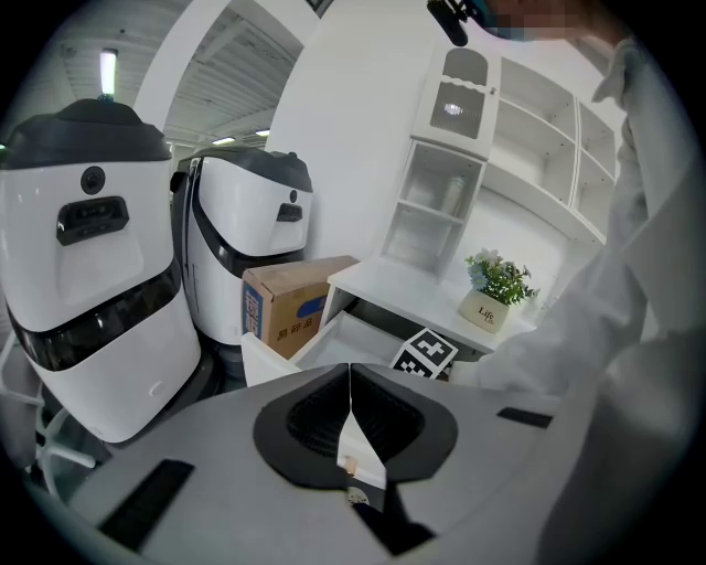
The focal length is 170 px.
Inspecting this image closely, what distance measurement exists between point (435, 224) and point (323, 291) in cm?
64.1

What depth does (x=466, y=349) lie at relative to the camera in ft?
1.12

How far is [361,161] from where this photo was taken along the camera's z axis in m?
0.81

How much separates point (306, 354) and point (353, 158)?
1.00 meters

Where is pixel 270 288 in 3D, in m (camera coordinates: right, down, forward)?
(-0.202, 0.014, 0.404)

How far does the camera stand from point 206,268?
516 mm

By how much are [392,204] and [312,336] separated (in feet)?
1.97

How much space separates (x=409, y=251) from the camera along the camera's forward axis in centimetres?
84.0

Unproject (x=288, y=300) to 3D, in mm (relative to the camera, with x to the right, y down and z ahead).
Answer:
(-167, 48, 439)

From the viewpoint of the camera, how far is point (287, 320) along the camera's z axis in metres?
0.47

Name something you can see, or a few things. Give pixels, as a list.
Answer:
- ceiling strip lamp (108, 70)

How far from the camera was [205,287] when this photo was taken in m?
0.54

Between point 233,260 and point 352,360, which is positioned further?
point 233,260

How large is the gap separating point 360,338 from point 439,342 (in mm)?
272

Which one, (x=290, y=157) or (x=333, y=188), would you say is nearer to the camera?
(x=290, y=157)

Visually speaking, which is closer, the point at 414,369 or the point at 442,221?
the point at 414,369

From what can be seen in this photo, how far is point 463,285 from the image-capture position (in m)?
0.75

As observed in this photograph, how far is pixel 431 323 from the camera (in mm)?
310
